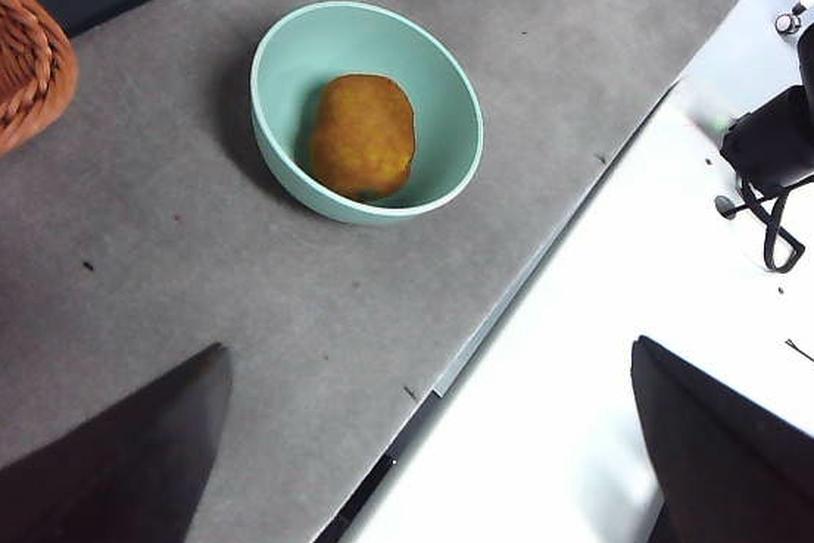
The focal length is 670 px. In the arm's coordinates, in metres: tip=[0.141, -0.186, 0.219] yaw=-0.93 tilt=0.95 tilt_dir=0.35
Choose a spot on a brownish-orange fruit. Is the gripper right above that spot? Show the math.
Brownish-orange fruit: at (361, 133)
Spot straight below the gripper: (259, 496)
Offset right in the image ≈ 0.022 m
Offset up in the image ≈ 0.161 m
Image right, in the arm's axes = (cos(yaw), sin(yaw)) = (cos(-0.93), sin(-0.93)) = (0.598, -0.802)
Image up, in the arm's axes = (-sin(yaw), cos(yaw)) = (0.802, 0.598)
Move = offset right · image right + offset up · image up = 0.022 · (0.598, -0.802) + 0.161 · (0.802, 0.598) = (0.142, 0.079) m
Goal = tip + move = (0.141, -0.186) + (0.142, 0.079) = (0.283, -0.107) m
Length of the move = √(0.142² + 0.079²) = 0.162 m
Lined up (within 0.02 m)? 0.162 ≥ 0.02, so no
